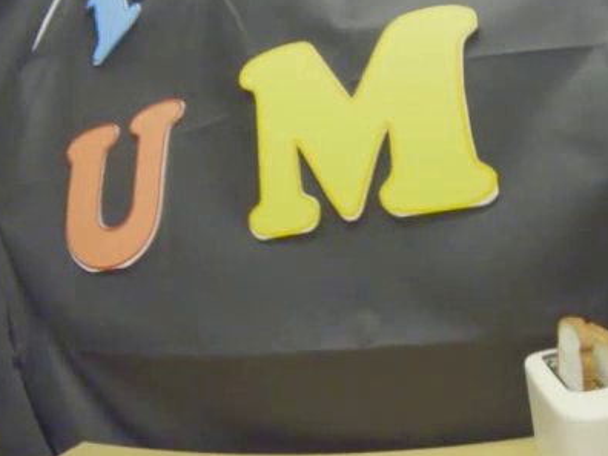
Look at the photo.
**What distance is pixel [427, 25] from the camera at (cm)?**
Approx. 62.8 cm

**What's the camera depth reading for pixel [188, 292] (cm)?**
Approx. 76.9 cm

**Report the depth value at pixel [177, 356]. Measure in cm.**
Approx. 77.2 cm

